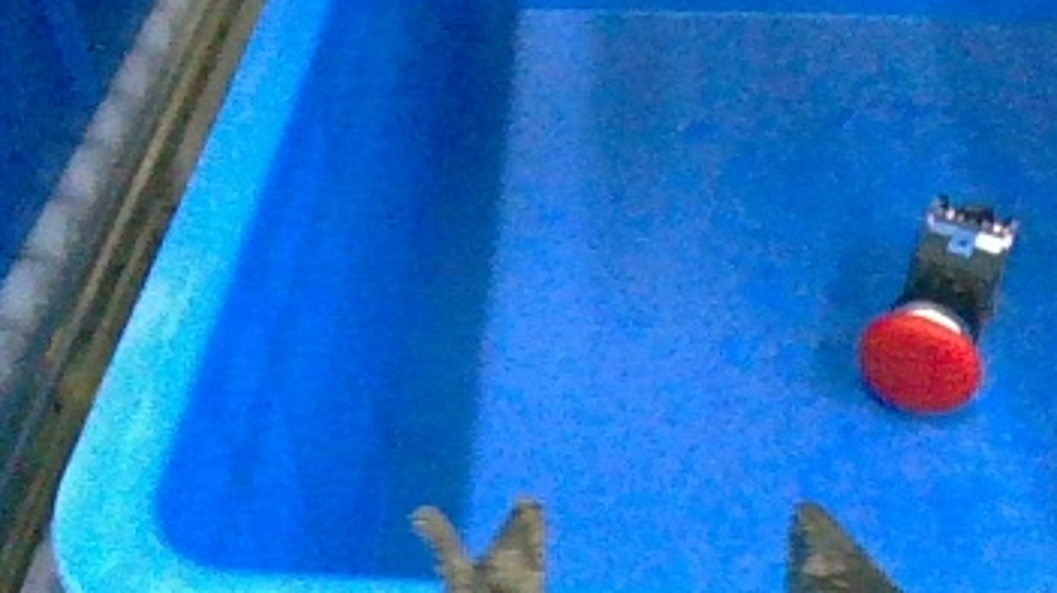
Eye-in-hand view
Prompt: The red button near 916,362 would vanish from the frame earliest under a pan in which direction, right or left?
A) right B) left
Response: B)

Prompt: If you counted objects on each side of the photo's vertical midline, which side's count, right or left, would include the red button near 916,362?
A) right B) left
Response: A)

